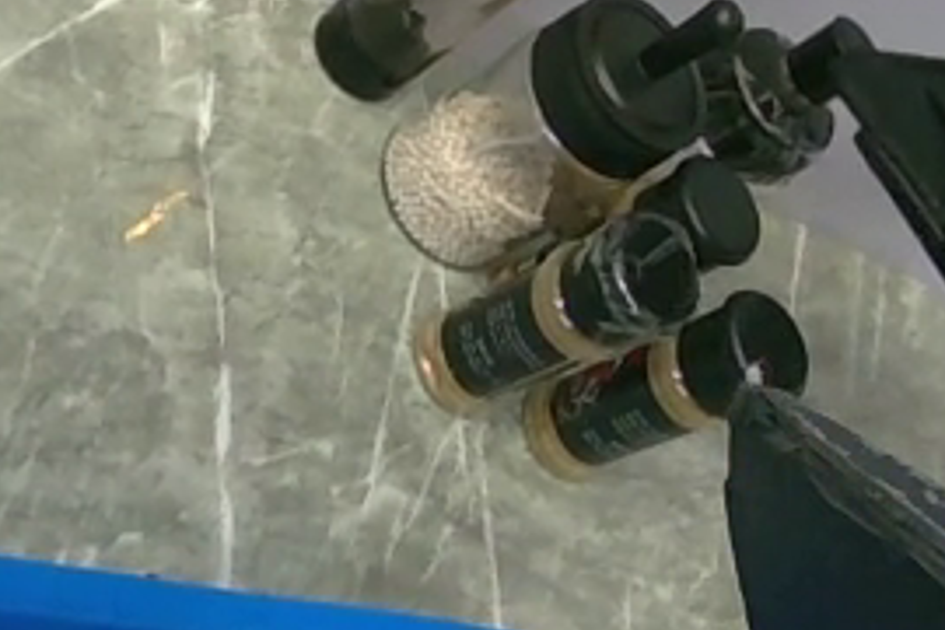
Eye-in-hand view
Input: Roughly how far is the black-capped bottle at (x=673, y=386) from the jar at (x=516, y=159) in the actual scene?
(1) 4.7 cm
(2) 9.6 cm
Output: 2
Input: What's the actual width across the jar at (x=516, y=159)?
(1) 9.9 cm
(2) 6.3 cm
Output: 2
Input: How far does the black-capped bottle at (x=673, y=386) lie from the point of view of this shot?
(1) 29.6 cm
(2) 46.7 cm
Output: 2
